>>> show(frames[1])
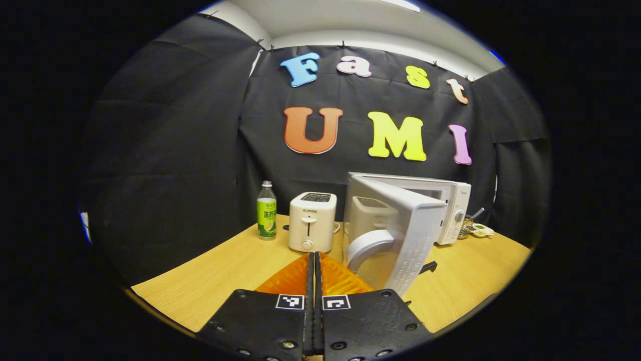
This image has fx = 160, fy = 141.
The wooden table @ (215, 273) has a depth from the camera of 239 mm.
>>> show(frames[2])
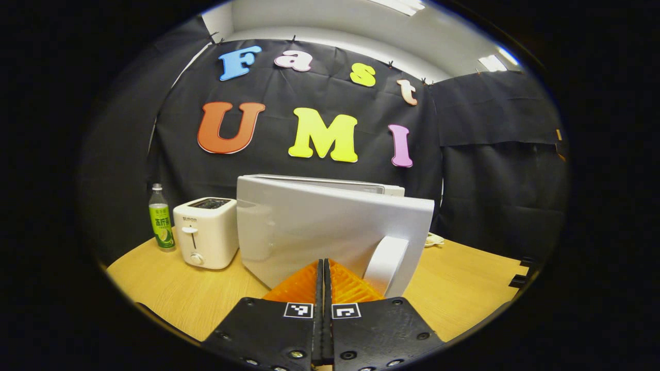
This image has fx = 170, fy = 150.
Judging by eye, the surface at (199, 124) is 539 mm from the camera.
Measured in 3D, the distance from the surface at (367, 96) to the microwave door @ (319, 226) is 1003 mm.
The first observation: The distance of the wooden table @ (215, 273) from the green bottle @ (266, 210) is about 254 mm.
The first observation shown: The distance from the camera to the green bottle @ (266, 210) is 445 mm.
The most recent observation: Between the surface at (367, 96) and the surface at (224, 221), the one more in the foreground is the surface at (224, 221).
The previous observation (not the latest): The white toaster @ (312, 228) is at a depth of 389 mm.
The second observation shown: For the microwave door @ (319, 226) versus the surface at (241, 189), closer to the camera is the microwave door @ (319, 226).
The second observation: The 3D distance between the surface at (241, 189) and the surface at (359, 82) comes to 1007 mm.
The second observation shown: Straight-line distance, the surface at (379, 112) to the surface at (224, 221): 987 mm.
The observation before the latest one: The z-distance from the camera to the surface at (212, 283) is 203 mm.
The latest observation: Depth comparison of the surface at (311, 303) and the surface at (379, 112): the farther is the surface at (379, 112).
